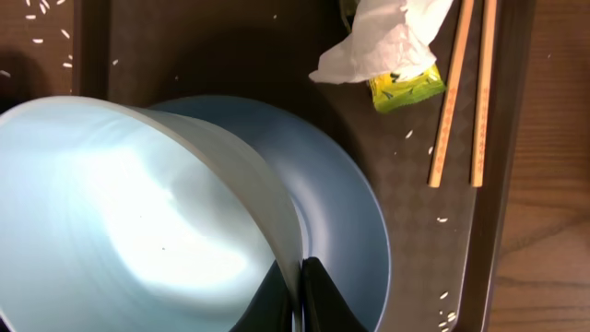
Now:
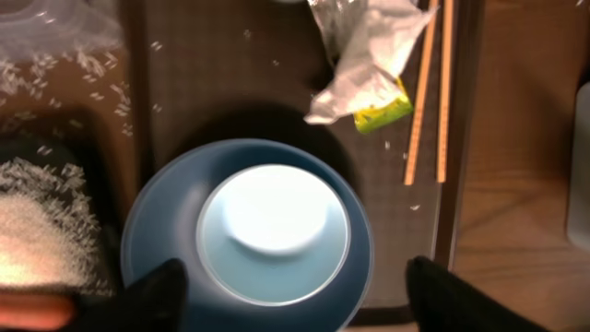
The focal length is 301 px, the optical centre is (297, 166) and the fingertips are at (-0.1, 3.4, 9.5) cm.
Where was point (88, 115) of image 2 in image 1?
[23, 63]
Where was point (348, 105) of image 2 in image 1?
[366, 71]
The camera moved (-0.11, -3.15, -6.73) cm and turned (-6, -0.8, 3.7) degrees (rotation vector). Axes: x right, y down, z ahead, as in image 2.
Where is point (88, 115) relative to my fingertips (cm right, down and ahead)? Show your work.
Match in image 1: (23, 63)
Lens distortion: small
With the camera's turn undone = (23, 63) rotated by (6, 0.8, -3.7) degrees = (13, 47)
Disparity in x = 13 - 88 = -75 px
Pixels from centre = 13 - 297 = -284 px
Depth = (focal length * move right - pixels from centre * move ahead) / disparity = (301 * (-0.11) - (-284) * (-6.73)) / (-75) = (-33.11 - 1911.32) / (-75) = -1944.43 / (-75) = 25.9 cm
Right of the camera ~ -18.2 cm
Down from the camera ~ -4.5 cm
From the fingertips = (right, down, depth) - fingertips = (-18.2, -4.5, 25.9) - (-0.1, 3.4, 9.5) = (-18.1, -7.9, 16.4) cm
Would the fingertips close on that exact spot? no
